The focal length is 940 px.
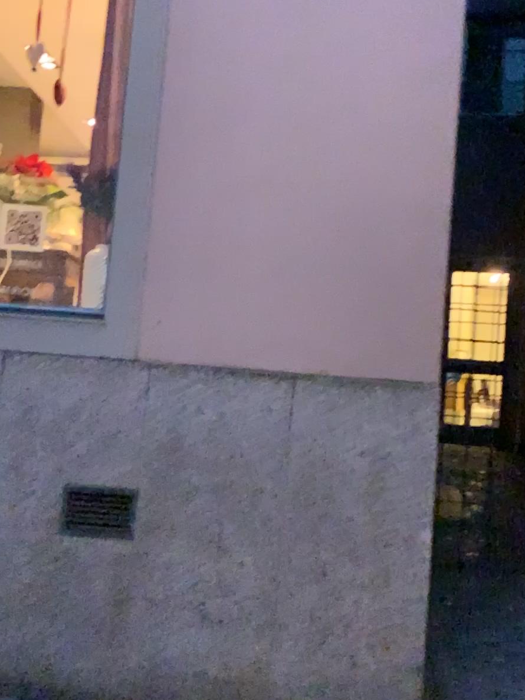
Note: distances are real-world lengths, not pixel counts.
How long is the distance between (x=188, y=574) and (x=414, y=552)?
913mm

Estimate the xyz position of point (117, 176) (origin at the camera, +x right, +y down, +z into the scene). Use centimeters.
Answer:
(-63, -75, 409)

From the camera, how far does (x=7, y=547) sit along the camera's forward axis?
12.8ft

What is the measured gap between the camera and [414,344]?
385 centimetres

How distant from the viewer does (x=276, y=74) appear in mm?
4023

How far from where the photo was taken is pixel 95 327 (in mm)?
4016

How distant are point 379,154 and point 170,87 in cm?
95

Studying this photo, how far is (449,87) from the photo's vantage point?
3.95 metres

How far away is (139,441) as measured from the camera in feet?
12.8

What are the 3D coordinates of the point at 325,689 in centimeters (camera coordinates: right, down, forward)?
(25, 133, 369)

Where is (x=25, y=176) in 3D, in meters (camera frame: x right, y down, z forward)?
(-1.08, -0.79, 4.33)

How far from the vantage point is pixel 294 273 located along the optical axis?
394cm

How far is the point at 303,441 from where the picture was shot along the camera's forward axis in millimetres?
3835

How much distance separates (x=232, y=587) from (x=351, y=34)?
238cm

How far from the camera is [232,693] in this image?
3732mm

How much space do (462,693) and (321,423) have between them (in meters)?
1.39

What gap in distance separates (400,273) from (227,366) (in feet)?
2.69
